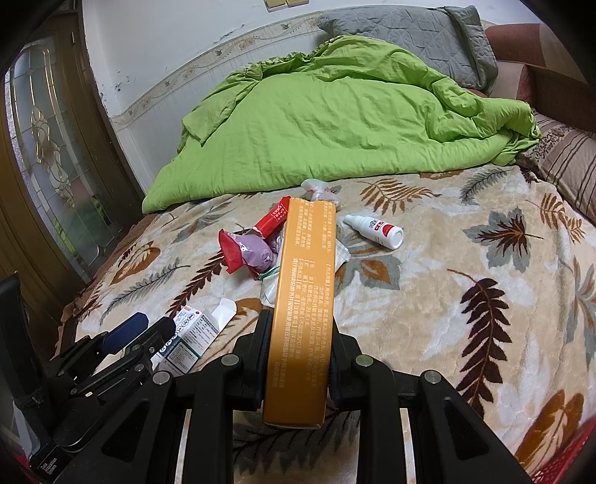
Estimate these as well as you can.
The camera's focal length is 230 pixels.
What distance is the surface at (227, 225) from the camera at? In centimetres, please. 44.9
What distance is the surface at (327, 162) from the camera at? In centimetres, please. 48.7
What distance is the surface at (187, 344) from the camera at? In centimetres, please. 21.1
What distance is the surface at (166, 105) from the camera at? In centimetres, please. 79.9
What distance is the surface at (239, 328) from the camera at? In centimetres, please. 24.5
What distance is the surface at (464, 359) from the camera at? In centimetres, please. 13.9
